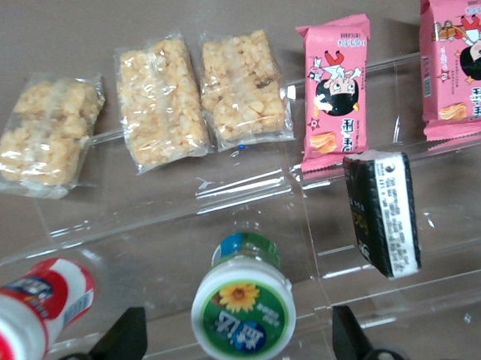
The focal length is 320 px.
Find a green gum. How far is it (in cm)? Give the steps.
Pixel: (243, 310)
Edges: (200, 282), (295, 320)
Apparent span = √((295 - 200)² + (320 - 282)²) = 102 px
Actual span ≈ 5.3 cm
Depth = focal length × actual span / apparent span = 320 × 5.3 / 102 = 16.6 cm
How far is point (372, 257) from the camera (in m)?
0.21
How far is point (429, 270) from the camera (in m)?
0.34
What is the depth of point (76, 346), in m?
0.34
